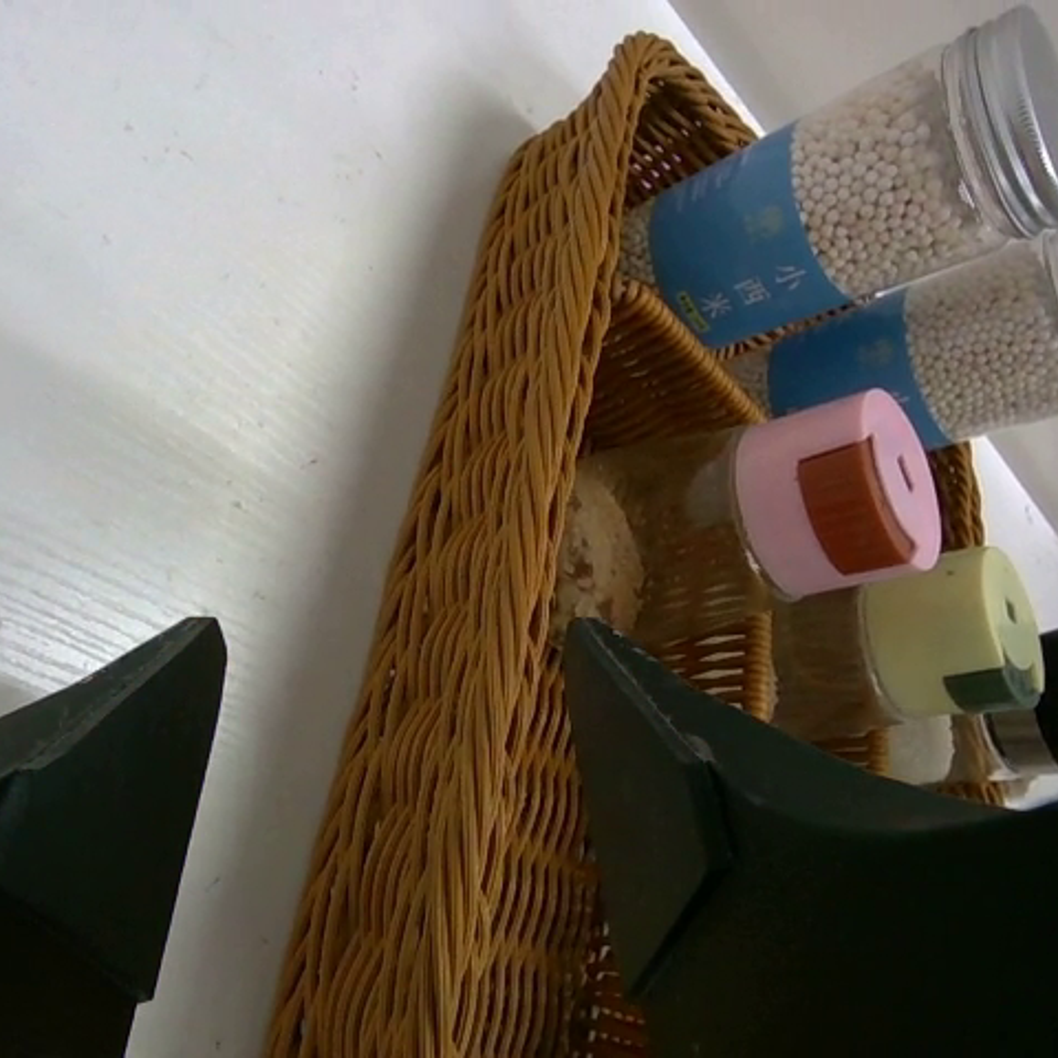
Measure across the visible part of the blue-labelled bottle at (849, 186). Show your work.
Real size ≈ 5.6 cm
Opposite edges: (815, 113), (897, 286)
Size in pixels = √((897 − 815)² + (286 − 113)²) = 191 px
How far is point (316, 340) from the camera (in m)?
0.248
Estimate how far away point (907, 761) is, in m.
0.326
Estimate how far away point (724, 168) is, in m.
0.274
